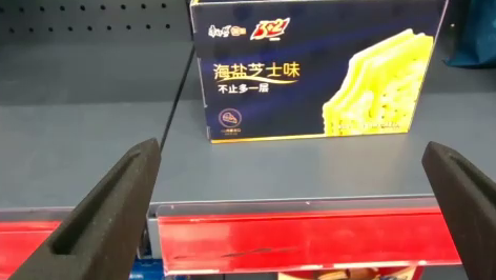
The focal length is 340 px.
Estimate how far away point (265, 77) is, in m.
0.245
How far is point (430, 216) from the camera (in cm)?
22.7
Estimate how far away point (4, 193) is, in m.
0.242
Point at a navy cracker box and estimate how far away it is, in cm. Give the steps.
Pixel: (314, 53)
Edge pixels: (198, 67), (429, 55)
Apparent size = sqrt((429 - 198)^2 + (67 - 55)^2) = 231 px
Real size ≈ 16.2 cm
Depth = focal length * real size / apparent size = 340 * 16.2 / 231 = 23.8 cm
